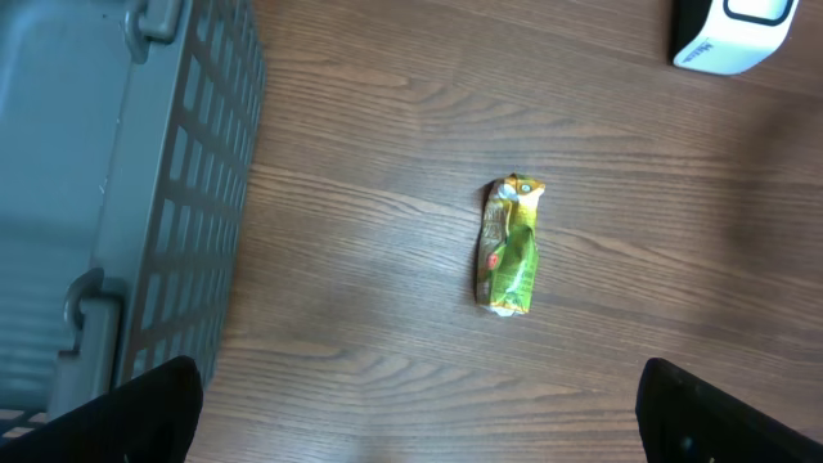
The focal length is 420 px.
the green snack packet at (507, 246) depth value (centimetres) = 39
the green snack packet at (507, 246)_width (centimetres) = 6
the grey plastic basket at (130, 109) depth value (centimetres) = 17
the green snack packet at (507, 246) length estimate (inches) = 5
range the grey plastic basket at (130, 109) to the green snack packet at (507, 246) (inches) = 12
